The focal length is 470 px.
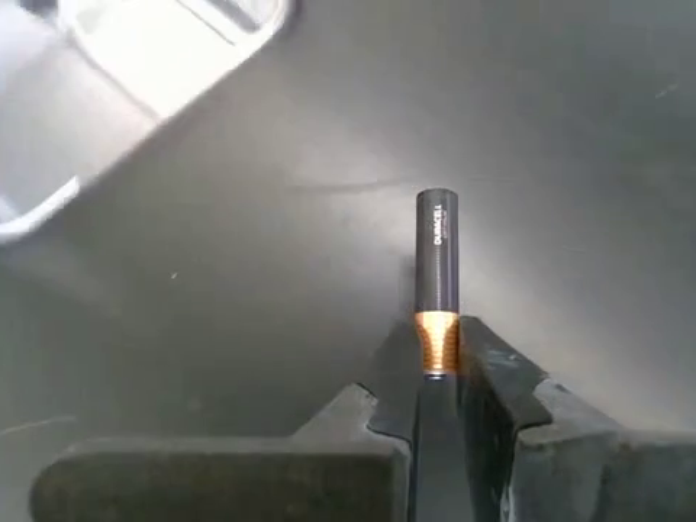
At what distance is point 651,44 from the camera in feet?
0.508

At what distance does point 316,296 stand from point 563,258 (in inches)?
3.02

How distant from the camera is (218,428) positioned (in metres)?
0.137

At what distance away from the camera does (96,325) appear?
14.6 cm

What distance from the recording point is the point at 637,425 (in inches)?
5.07

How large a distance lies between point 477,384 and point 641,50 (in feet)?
0.476

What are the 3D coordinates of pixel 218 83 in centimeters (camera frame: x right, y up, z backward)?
(-4.3, 6.0, -16.2)

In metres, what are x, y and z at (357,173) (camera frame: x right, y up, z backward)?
(0.003, 0.028, -0.152)

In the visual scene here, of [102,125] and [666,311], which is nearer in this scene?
[666,311]

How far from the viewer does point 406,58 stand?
0.524ft

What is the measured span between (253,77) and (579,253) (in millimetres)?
121

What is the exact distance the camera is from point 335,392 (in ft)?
0.449

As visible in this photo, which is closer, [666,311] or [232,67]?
[666,311]

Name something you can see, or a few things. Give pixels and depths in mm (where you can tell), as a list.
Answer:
- clear bin (86,87)
- dark battery (437,268): 96 mm

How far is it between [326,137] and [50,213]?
0.091 meters

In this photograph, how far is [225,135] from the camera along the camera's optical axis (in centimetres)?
15.8

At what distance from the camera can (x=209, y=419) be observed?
138 mm
